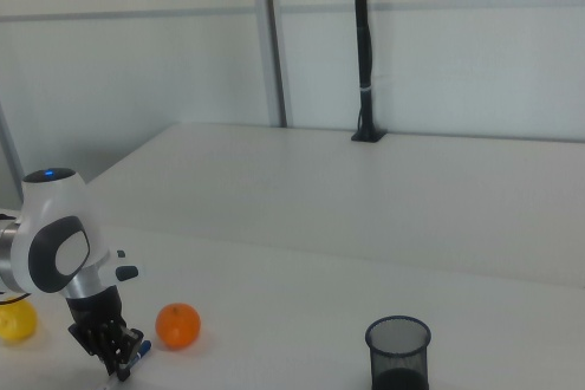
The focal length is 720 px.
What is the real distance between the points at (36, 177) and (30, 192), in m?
0.02
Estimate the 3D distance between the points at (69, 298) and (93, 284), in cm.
5.8
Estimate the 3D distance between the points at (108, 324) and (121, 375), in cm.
10.6
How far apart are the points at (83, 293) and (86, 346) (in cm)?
14.6
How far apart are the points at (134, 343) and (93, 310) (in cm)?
8.0
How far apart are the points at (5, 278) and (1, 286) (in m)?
0.02
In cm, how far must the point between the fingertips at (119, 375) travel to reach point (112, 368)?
1.7
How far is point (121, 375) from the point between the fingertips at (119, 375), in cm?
2.1
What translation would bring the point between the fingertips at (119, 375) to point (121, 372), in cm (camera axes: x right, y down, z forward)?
0.6, -0.6, -2.1
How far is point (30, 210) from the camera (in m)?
0.92
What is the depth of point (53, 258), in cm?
89.7
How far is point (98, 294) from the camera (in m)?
1.04
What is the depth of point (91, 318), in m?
1.05
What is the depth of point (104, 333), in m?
1.08
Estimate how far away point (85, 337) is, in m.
1.13
